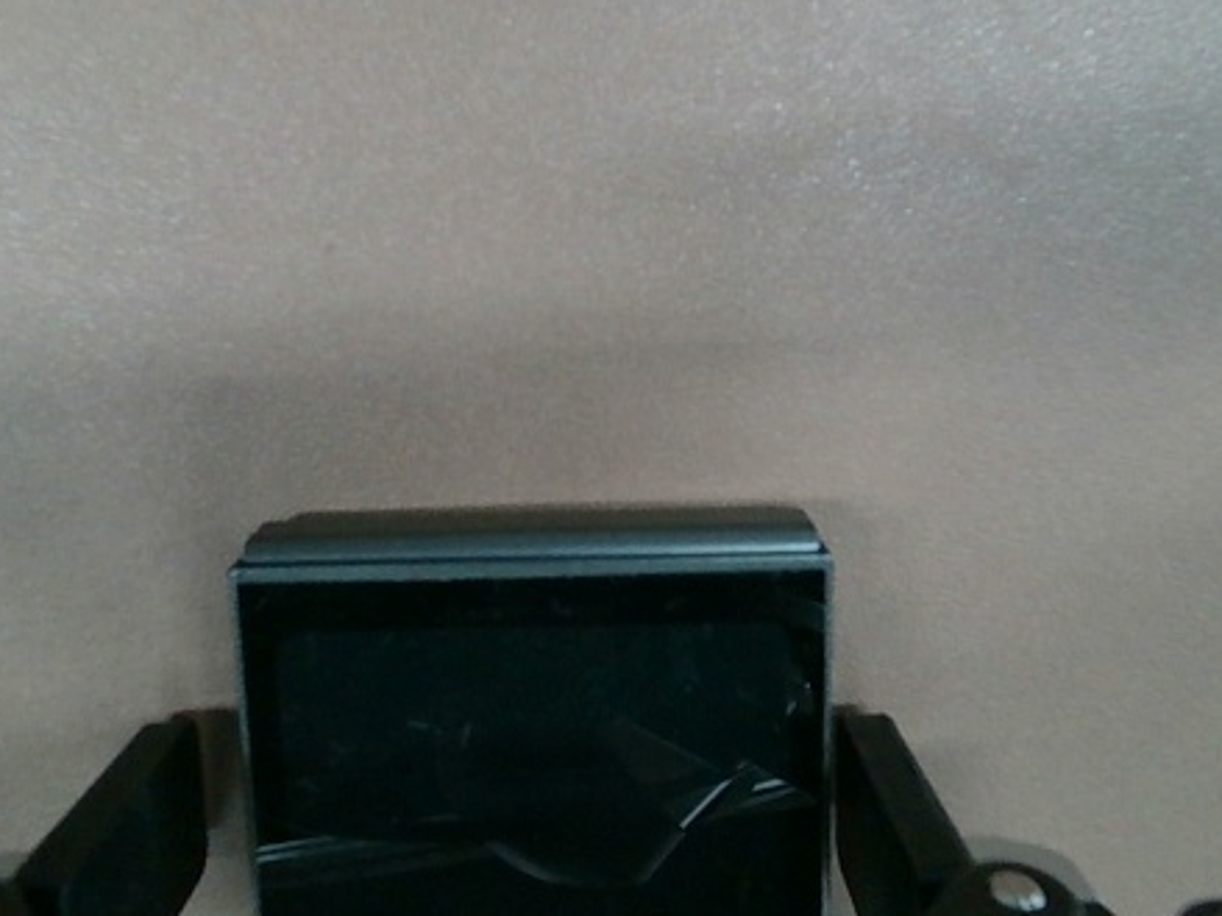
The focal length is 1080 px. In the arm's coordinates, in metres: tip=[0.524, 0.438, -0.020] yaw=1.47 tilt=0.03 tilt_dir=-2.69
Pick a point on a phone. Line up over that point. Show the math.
Phone: at (538, 747)
Spot straight below the gripper: (520, 739)
Offset right in the picture ≈ 0.005 m
Offset up in the picture ≈ 0.014 m
Picture right, in the arm's axes = (cos(yaw), sin(yaw)) = (cos(1.47), sin(1.47)) = (0.101, 0.995)
Picture up, in the arm's axes = (-sin(yaw), cos(yaw)) = (-0.995, 0.101)
Move = offset right * picture right + offset up * picture up = 0.005 * (0.101, 0.995) + 0.014 * (-0.995, 0.101) = (-0.013, 0.006) m
New position = tip + move = (0.524, 0.438) + (-0.013, 0.006) = (0.511, 0.444) m
Length of the move = sqrt((-0.013)^2 + 0.006^2) = 0.014 m
Lined up before the move (within 0.02 m)? 0.014 < 0.02, so yes
